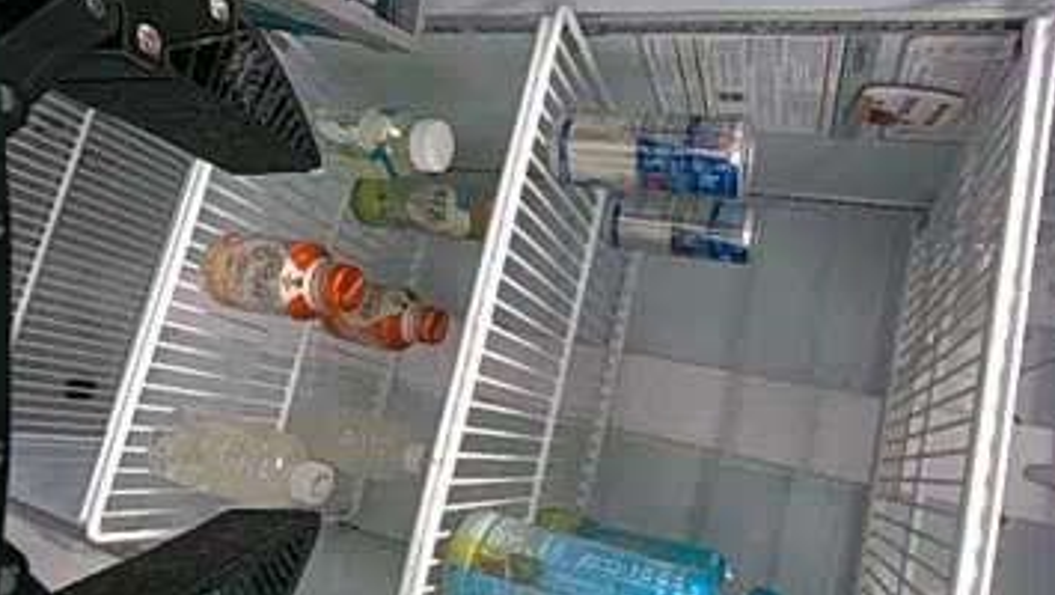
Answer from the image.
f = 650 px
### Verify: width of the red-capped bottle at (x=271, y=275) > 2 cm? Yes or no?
yes

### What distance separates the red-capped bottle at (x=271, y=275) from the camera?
50.6 cm

